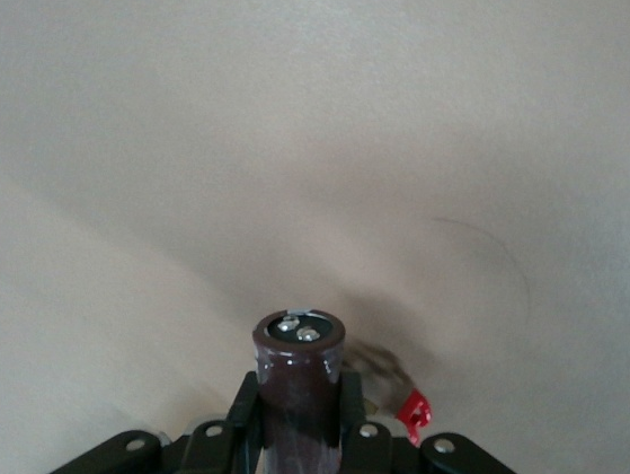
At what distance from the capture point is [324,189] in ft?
0.660

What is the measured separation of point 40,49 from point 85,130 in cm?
4.2

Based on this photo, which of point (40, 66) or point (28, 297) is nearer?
point (40, 66)

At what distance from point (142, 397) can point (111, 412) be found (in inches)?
1.10

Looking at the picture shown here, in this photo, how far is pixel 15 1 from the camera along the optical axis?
213 millimetres

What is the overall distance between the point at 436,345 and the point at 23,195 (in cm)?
23.3

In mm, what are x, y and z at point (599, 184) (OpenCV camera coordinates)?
(115, -21, 173)

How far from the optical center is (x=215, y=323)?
234 mm

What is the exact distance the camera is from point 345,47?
183 millimetres

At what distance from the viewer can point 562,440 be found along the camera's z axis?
205mm

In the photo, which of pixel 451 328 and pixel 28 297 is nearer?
pixel 451 328

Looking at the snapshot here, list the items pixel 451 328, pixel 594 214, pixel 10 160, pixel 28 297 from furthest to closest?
pixel 28 297
pixel 10 160
pixel 451 328
pixel 594 214

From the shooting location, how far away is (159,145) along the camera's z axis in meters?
0.215

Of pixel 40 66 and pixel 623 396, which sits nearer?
pixel 623 396

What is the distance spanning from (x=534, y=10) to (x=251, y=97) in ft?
0.390

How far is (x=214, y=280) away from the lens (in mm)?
228

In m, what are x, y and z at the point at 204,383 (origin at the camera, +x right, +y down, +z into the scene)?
(-0.063, 0.083, 0.247)

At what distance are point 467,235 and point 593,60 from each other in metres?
0.082

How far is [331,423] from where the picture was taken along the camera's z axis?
0.468 feet

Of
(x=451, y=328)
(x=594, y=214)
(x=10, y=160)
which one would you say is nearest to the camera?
(x=594, y=214)

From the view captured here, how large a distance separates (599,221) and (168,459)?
0.180 meters

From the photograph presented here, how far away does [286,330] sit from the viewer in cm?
14.5

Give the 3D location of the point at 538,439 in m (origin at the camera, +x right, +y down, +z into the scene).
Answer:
(0.110, 0.100, 0.208)
